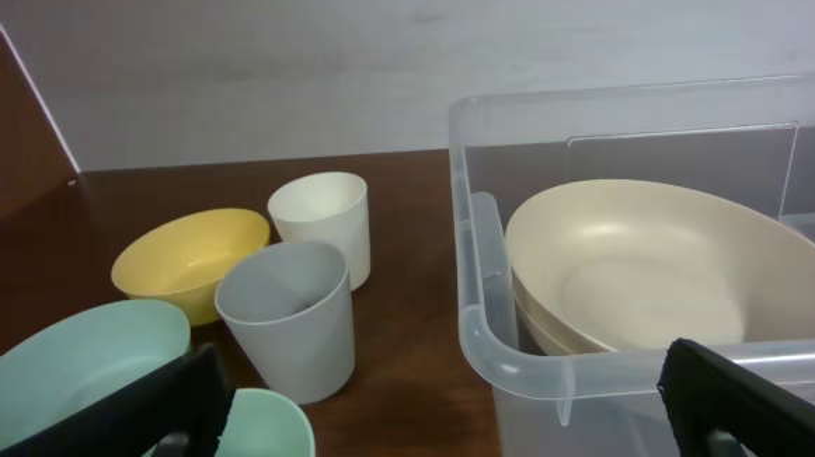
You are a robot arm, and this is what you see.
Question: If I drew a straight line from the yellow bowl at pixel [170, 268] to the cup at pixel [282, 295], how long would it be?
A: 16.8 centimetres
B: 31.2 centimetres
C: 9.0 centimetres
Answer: A

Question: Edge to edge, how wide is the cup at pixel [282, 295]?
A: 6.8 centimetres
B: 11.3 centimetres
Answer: A

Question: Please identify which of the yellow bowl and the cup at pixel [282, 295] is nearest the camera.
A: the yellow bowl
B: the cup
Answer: B

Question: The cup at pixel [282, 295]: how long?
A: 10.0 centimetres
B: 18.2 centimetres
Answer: A

